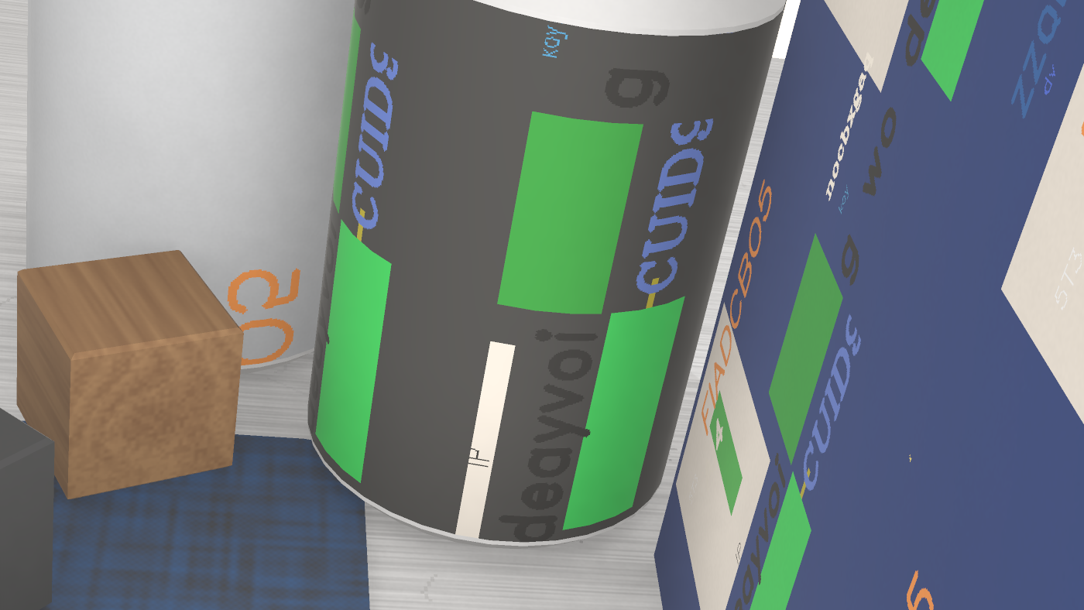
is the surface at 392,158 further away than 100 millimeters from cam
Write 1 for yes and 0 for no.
1

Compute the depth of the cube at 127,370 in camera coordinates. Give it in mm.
272 millimeters

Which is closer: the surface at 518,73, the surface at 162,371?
the surface at 518,73

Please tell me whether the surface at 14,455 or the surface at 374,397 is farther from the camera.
the surface at 374,397

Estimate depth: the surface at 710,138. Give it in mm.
254 millimeters

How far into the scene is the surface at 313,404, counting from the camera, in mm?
300 millimeters

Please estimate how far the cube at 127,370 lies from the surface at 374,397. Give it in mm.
44 millimeters

